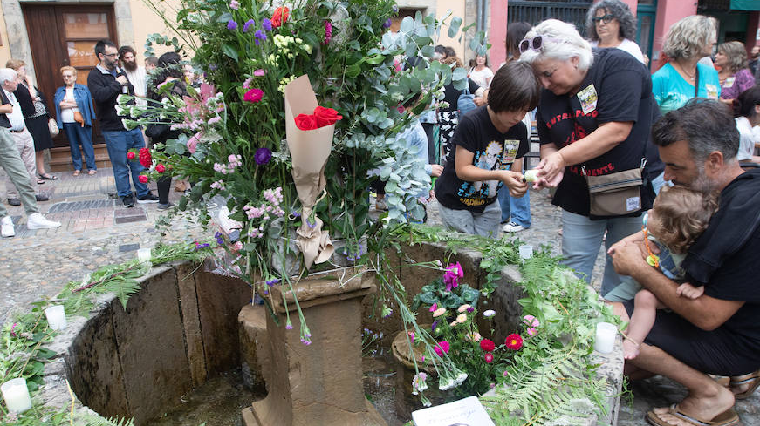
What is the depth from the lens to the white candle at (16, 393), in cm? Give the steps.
Edges: (11, 379), (22, 412)
True span parallel to the image plane ≈ 10.3 cm
Span in the image = √((22 − 11)² + (412 − 379)²) = 35 px
Focal length ≈ 580 px
Distance from the camera = focal length × true span / span in the image = 580 × 10.3 / 35 = 170.7 cm
